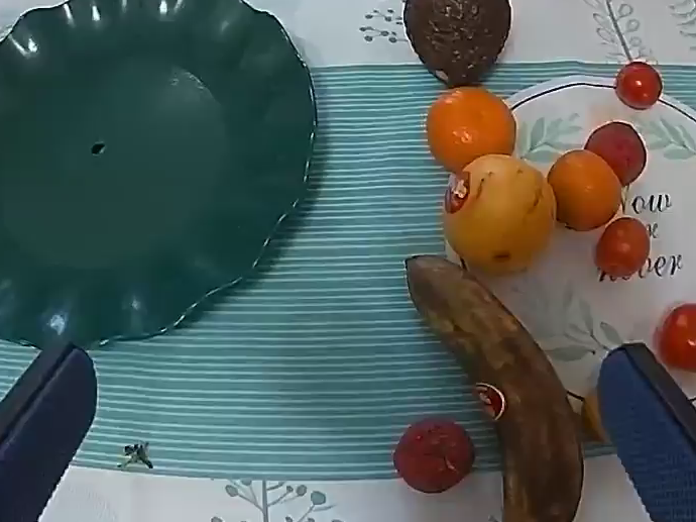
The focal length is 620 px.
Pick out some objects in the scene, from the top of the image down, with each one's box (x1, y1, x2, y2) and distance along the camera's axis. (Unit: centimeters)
- red cherry tomato: [615, 61, 663, 110], 33.1 cm
- small orange fruit: [426, 86, 516, 174], 30.1 cm
- red cherry tomato: [585, 121, 648, 187], 30.1 cm
- small orange fruit: [548, 149, 621, 230], 28.3 cm
- small orange fruit: [443, 154, 556, 275], 25.9 cm
- red cherry tomato: [594, 216, 651, 279], 27.8 cm
- red cherry tomato: [393, 419, 475, 494], 23.2 cm

